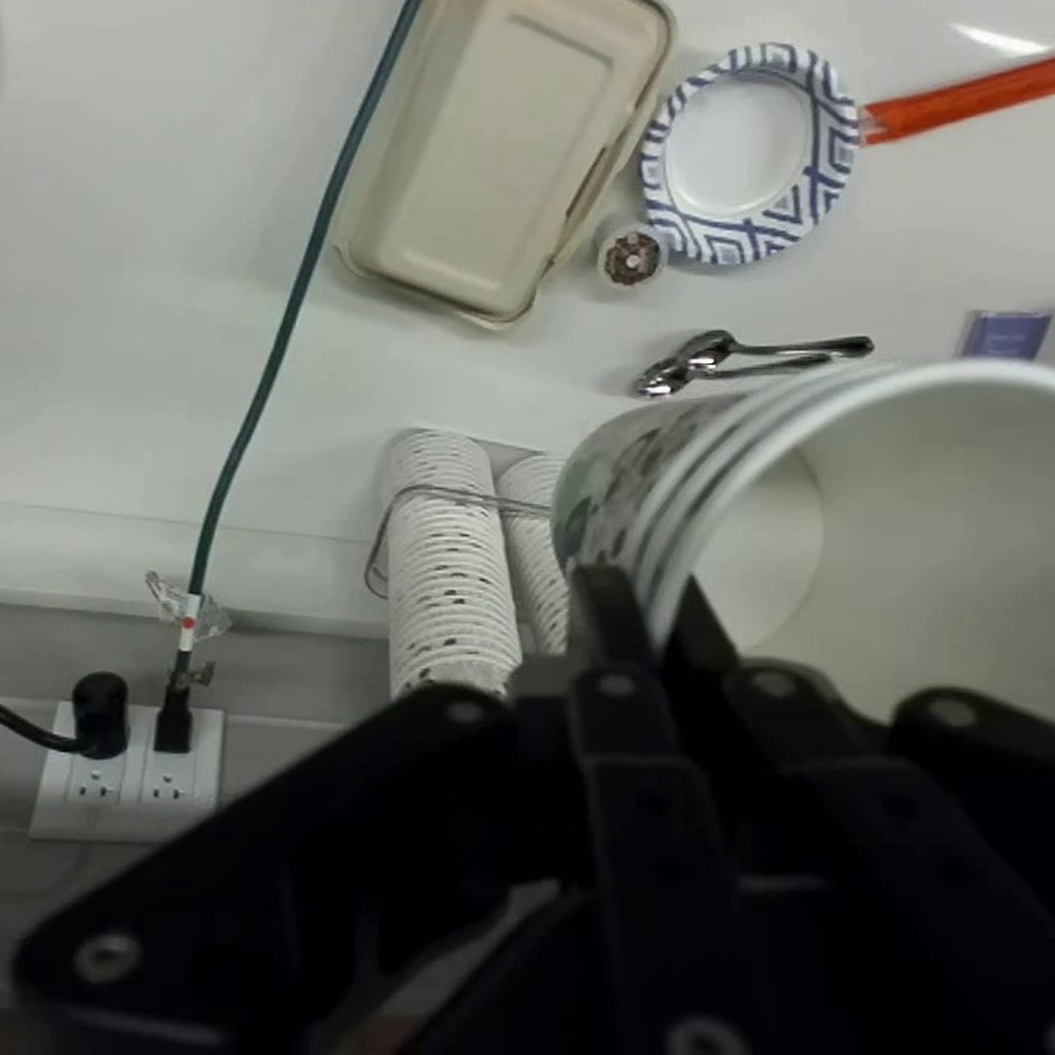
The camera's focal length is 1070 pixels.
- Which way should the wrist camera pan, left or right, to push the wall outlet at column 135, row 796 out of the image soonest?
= right
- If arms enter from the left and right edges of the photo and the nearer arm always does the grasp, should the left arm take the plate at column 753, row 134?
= no
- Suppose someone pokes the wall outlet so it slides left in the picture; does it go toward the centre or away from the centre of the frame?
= away from the centre
